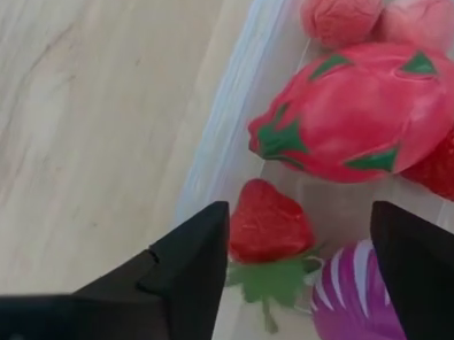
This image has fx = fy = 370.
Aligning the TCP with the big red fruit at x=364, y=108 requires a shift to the right.
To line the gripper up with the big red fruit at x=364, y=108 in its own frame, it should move 18 mm to the right and 31 mm up.
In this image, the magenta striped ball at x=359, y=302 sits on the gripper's right.
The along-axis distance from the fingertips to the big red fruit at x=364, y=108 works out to 14 mm.
